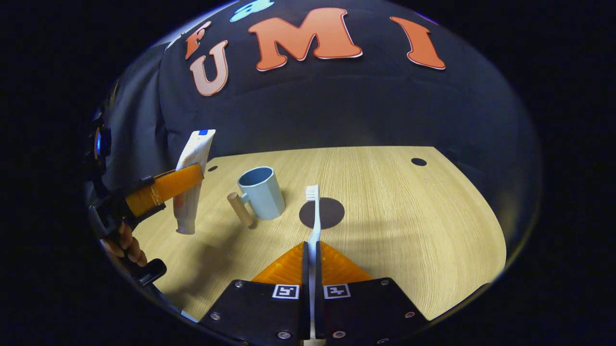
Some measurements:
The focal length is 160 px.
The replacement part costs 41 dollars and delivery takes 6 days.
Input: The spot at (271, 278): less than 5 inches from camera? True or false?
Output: true
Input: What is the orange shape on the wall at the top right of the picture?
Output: The letter I
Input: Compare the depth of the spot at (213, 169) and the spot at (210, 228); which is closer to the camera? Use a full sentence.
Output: Of the spot at (213, 169) and the spot at (210, 228), the shallower in depth is the spot at (210, 228).
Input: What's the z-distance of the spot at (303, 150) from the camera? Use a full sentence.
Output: The z-distance from the camera to the spot at (303, 150) is 23.1 inches.
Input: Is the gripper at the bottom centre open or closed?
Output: Closed on an object
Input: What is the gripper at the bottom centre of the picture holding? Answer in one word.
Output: Toothbrush
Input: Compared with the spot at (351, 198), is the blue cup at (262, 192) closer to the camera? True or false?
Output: true
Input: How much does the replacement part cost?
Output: 41 dollars
